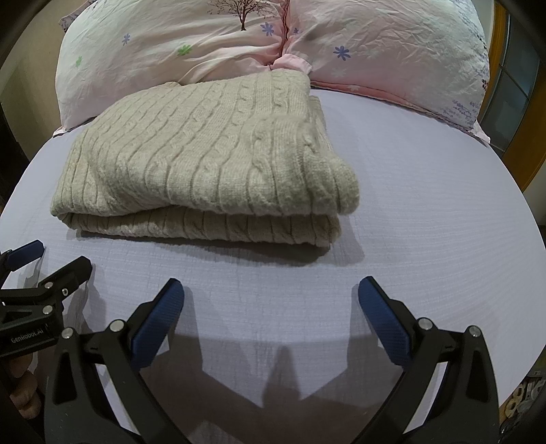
Operator: Which is more close to camera, the sheet near (427,205) or point (197,144)? Reply in plain English.
Robot: Point (197,144), it seems.
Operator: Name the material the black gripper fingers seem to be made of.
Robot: plastic or rubber
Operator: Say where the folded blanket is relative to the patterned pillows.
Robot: in front of them
Operator: What's the as-the-crow-flies distance from the sheet near (427,205) to point (305,290), in cm? Reply in plain English.
Robot: Roughly 13.3 cm.
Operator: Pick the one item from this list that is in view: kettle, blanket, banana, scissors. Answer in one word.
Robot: blanket
